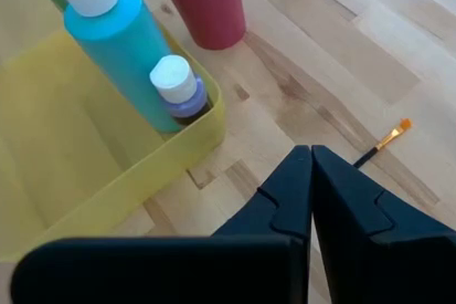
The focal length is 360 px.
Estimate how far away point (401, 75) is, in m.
0.341
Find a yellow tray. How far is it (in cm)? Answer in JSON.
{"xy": [60, 158], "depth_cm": 32.4}
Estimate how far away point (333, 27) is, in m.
0.375
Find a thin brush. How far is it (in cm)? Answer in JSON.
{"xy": [406, 125], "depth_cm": 31.5}
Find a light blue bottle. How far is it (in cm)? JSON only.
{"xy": [109, 21], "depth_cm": 21.0}
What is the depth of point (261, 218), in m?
0.064
